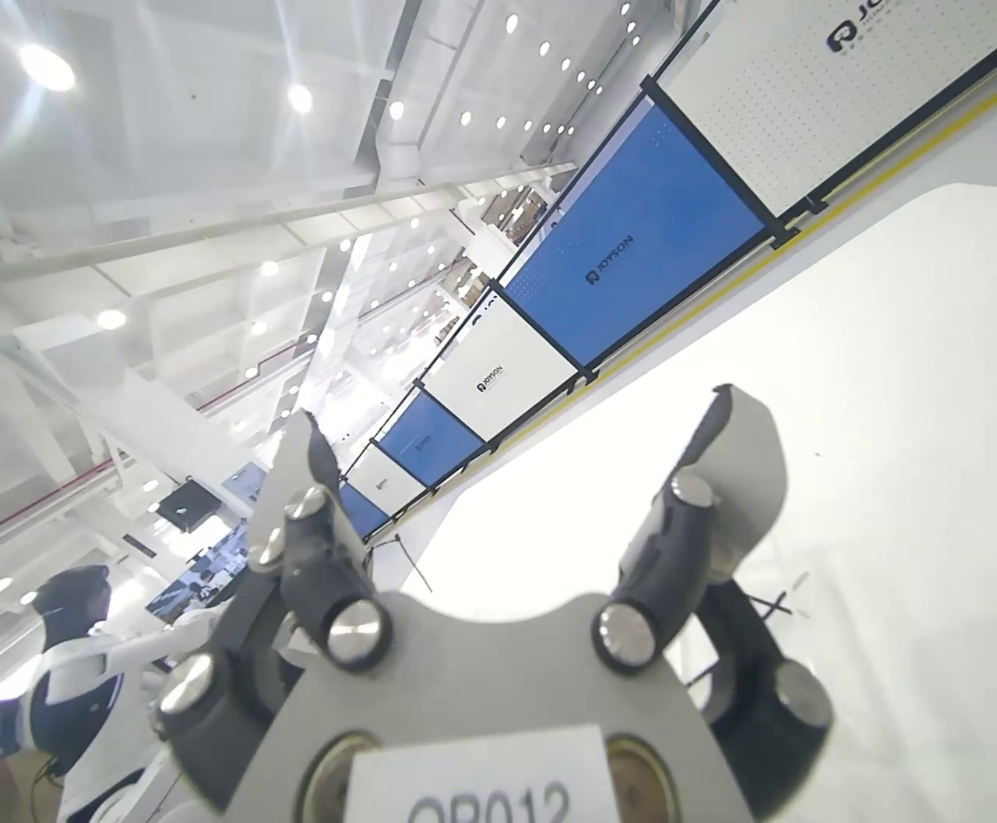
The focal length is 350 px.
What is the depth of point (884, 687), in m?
0.148
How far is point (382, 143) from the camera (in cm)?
401.0
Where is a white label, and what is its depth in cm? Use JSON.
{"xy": [551, 775], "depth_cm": 4.2}
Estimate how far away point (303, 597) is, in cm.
6.4
